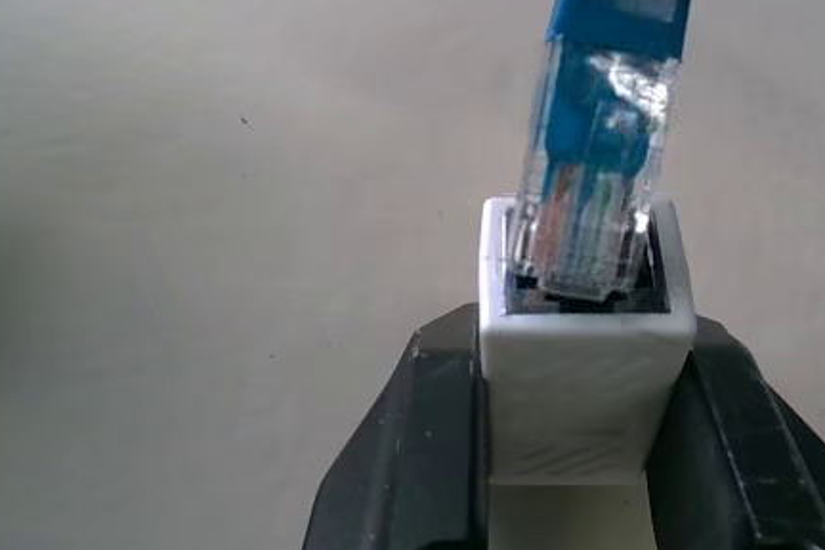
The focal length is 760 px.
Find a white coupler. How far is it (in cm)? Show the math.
Location: (583, 367)
Edge pixels: (480, 340), (694, 340)
Apparent span = 694 - 480 = 214 px
Actual span ≈ 2.1 cm
Distance = focal length · actual span / apparent span = 760 · 2.1 / 214 = 7.5 cm
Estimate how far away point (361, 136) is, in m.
0.126
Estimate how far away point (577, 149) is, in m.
0.068
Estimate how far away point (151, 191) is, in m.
0.116
